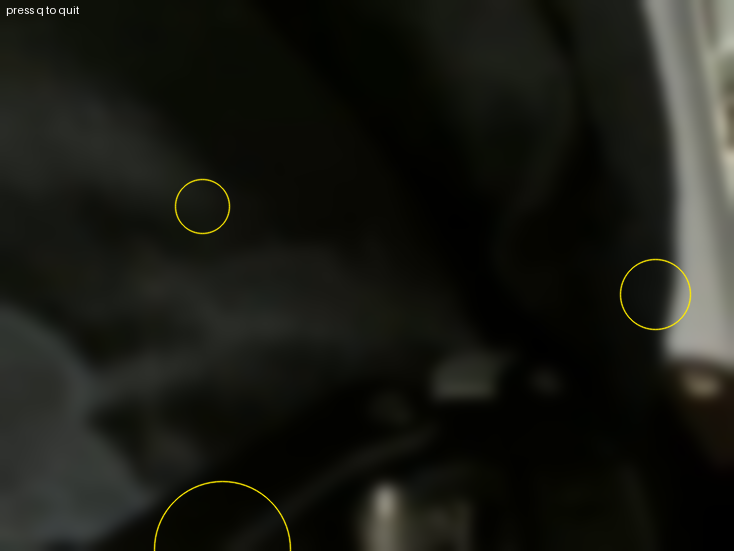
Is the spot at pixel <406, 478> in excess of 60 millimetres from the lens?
Yes.

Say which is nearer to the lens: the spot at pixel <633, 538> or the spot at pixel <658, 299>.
spot at pixel <633, 538>

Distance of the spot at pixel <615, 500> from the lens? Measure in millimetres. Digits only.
100

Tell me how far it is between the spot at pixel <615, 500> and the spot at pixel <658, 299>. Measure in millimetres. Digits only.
31

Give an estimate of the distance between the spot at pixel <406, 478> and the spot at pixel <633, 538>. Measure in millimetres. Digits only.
29

